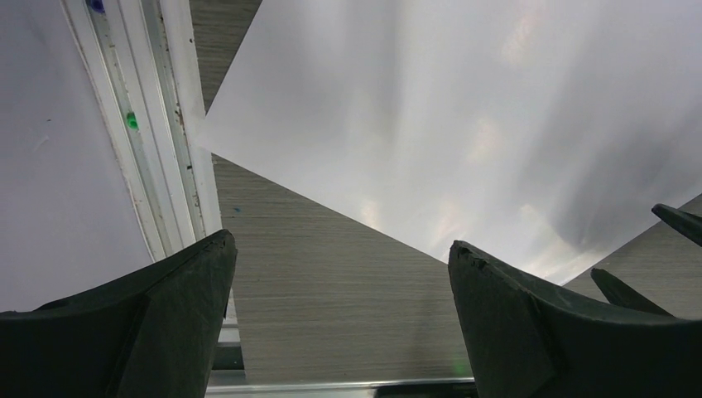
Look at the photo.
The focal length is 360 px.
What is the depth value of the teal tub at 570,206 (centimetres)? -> Not in the image.
does the camera sit more than 40 cm from the metal rail at 156,123
Reply YES or NO. -> NO.
